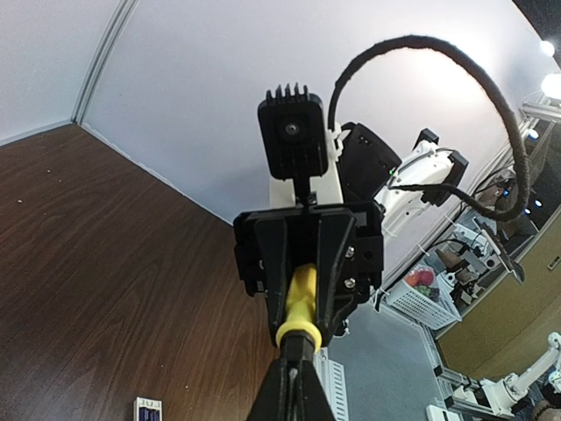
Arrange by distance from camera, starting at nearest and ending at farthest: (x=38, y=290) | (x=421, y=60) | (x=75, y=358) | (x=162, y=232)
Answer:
(x=75, y=358)
(x=38, y=290)
(x=162, y=232)
(x=421, y=60)

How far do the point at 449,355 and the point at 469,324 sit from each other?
374 mm

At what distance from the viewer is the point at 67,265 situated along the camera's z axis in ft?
1.124

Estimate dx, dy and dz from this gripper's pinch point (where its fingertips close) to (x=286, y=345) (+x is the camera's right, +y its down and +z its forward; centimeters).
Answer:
(-0.2, -0.6, 1.1)

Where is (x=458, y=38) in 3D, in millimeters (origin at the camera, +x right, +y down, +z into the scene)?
(416, -442, 545)

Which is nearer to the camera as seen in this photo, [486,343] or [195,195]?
[195,195]

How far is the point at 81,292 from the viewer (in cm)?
33.0

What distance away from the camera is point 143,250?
470 millimetres

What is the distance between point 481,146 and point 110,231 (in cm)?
87.6

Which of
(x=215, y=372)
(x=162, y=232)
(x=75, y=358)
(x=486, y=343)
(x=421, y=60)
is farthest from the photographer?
(x=486, y=343)

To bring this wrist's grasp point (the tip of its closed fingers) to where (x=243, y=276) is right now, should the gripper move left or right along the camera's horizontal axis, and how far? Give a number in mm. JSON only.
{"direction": "left", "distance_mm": 34}

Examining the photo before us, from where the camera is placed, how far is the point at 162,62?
1.990 ft

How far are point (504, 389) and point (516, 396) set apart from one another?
0.053 m

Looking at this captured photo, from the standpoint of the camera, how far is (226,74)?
61.8cm

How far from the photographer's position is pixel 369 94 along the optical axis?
0.624 meters

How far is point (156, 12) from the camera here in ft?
1.809

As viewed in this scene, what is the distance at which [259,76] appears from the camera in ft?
2.031

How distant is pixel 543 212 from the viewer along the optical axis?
2.549 m

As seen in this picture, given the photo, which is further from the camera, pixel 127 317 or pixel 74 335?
pixel 127 317

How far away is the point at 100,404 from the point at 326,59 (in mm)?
732

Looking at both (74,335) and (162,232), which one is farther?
(162,232)

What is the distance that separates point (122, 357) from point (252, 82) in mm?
596

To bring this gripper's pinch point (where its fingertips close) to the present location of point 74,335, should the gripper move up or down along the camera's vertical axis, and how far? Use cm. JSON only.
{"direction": "down", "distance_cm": 9.0}

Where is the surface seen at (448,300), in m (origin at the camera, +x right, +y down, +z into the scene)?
(0.604, 0.306, 0.976)

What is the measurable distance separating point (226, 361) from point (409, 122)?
2.094 ft

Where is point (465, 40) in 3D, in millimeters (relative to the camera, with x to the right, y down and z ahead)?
(435, -439, 546)

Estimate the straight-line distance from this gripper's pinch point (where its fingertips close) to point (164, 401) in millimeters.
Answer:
303
